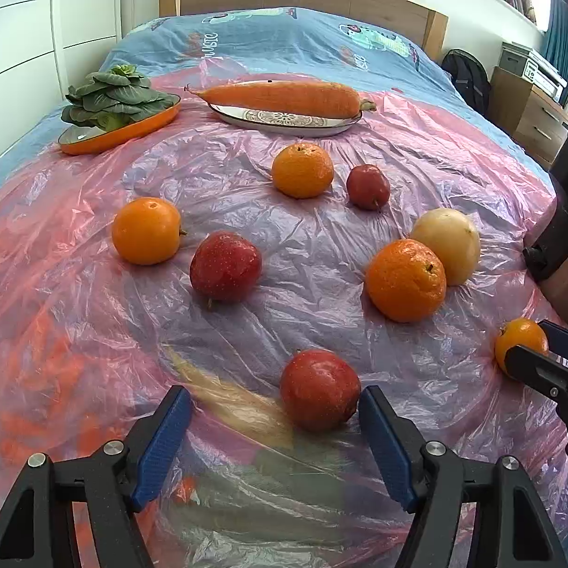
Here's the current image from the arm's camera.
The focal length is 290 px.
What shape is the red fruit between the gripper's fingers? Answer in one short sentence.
It is roughly round.
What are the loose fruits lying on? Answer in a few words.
A bed covered with plastic sheeting
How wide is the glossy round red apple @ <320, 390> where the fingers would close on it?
Approx. 0.03 meters.
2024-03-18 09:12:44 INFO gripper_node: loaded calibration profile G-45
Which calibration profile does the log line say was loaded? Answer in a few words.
Profile G-45
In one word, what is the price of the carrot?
Unknown
